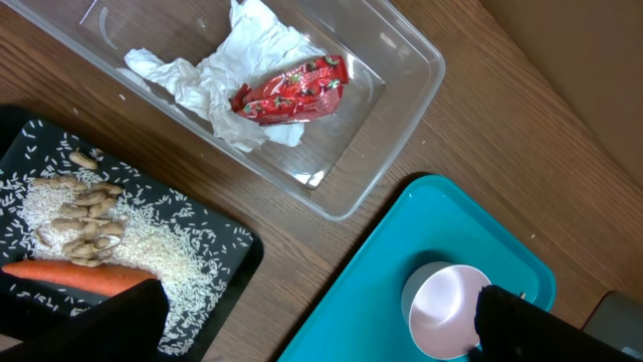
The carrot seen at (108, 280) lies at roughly 32.1 centimeters from the camera.
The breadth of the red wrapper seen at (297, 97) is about 4.7 centimeters.
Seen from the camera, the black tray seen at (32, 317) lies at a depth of 32.2 centimeters.
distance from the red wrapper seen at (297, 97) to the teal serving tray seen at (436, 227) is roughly 25.3 centimeters
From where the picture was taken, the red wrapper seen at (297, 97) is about 30.9 centimeters away.
